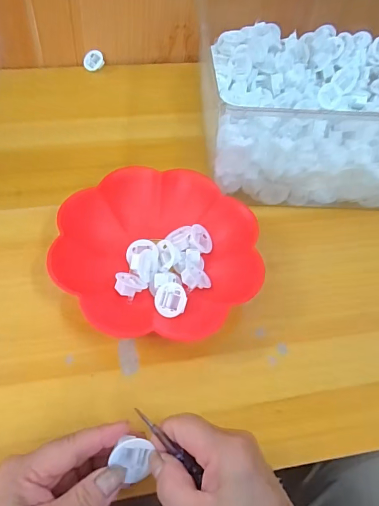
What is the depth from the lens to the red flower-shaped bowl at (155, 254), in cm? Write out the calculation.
Edges: (46, 258), (263, 260)
Actual size across the line of sight ≈ 22.1 cm
Size in the image = √((263 − 46)² + (260 − 258)²) = 217 px
Focal length ≈ 380 px
Distance from the camera = focal length × actual size ÷ size in the image = 380 × 22.1 ÷ 217 = 38.7 cm
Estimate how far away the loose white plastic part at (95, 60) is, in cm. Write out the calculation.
Edges: (93, 49), (93, 72)
Actual size across the line of sight ≈ 3.6 cm
Size in the image = 72 − 49 = 23 px
Distance from the camera = focal length × actual size ÷ size in the image = 380 × 3.6 ÷ 23 = 59.5 cm
